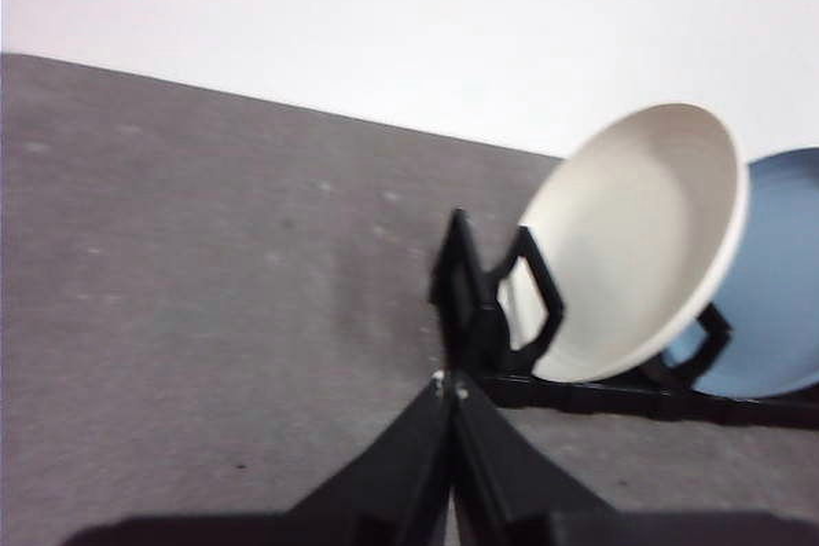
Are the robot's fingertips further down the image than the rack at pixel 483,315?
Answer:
Yes.
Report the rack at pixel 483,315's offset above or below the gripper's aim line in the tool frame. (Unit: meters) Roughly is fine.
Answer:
0.08 m down.
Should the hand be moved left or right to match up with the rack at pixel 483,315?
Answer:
Right.
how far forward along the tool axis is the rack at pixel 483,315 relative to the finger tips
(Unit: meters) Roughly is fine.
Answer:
0.21 m.
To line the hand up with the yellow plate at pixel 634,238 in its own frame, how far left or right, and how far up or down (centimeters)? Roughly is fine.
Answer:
13 cm right, 6 cm down.
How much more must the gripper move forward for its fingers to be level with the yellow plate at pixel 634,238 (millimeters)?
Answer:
293 mm.
